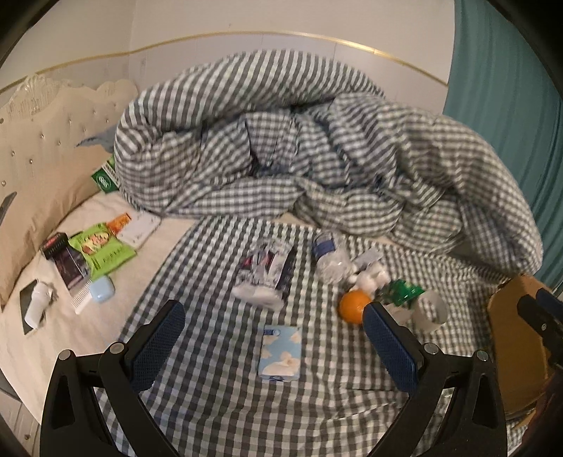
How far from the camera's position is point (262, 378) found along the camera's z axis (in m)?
0.24

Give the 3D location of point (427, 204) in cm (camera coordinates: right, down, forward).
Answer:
(33.7, -8.0, 38.5)

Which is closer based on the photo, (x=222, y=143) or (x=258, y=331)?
(x=258, y=331)

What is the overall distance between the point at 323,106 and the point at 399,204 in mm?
278

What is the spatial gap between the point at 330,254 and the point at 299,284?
0.07m

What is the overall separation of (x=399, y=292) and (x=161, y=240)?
474 millimetres

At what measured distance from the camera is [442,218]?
0.40 metres

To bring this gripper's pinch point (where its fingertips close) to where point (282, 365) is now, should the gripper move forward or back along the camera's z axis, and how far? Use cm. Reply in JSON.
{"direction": "forward", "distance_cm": 10.9}

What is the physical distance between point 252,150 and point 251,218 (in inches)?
5.95

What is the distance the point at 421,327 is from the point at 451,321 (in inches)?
3.73

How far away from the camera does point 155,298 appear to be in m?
0.30

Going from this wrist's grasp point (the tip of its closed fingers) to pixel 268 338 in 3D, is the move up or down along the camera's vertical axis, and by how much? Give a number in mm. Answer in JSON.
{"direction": "down", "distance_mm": 93}

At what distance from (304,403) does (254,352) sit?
0.10m

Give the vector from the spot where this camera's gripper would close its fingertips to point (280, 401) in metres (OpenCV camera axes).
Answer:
(0.009, 0.168, 0.090)

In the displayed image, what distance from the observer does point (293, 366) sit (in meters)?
0.24

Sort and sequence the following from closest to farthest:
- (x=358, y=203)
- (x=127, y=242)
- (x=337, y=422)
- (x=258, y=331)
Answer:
(x=337, y=422) → (x=258, y=331) → (x=127, y=242) → (x=358, y=203)

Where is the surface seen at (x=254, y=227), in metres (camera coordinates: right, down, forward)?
(-0.039, -0.029, 0.460)

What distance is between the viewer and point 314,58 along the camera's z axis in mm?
335

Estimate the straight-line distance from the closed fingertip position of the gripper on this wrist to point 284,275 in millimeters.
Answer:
210

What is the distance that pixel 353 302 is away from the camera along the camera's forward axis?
305 mm

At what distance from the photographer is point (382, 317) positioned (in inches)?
3.66

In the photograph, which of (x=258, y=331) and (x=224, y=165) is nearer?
(x=258, y=331)

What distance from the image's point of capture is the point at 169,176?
14.30 inches

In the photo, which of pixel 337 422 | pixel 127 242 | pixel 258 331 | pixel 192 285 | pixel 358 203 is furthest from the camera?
pixel 358 203

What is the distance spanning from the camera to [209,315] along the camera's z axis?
0.992ft

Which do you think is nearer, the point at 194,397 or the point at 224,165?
the point at 194,397

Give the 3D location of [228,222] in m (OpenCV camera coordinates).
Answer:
(-0.095, -0.039, 0.451)
